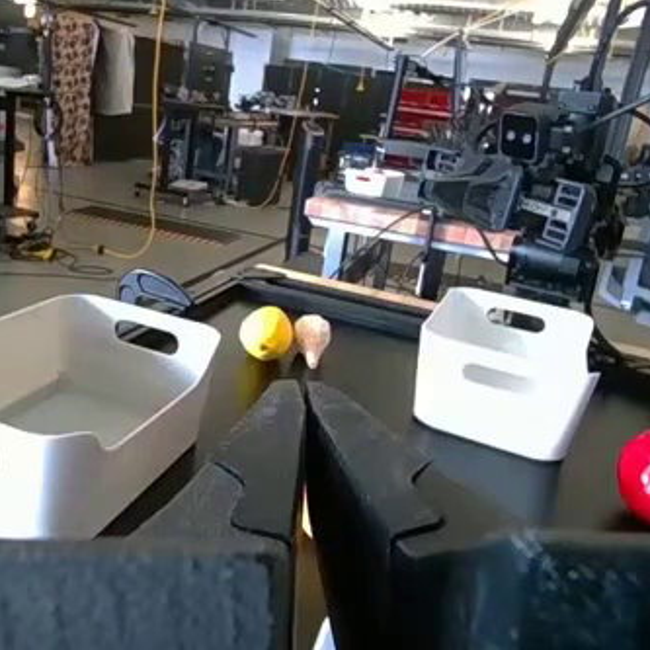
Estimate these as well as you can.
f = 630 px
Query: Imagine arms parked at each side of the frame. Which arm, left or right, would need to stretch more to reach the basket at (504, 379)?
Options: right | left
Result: left
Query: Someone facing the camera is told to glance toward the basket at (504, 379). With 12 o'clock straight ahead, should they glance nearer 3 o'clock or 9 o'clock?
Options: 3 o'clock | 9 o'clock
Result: 9 o'clock
